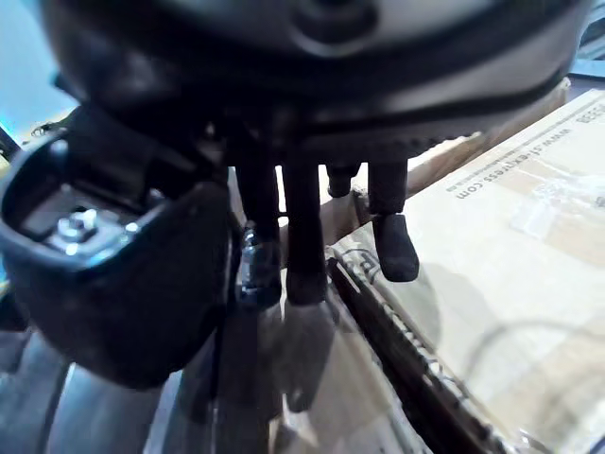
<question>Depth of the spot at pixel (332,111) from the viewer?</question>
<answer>2.0 in</answer>
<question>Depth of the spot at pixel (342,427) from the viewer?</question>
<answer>4.4 in</answer>
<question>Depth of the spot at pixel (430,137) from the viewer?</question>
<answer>2.4 in</answer>
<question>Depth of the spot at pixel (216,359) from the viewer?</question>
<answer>4.5 in</answer>
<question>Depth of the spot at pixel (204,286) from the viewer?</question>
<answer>2.4 in</answer>
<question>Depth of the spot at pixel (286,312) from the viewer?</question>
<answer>5.6 in</answer>
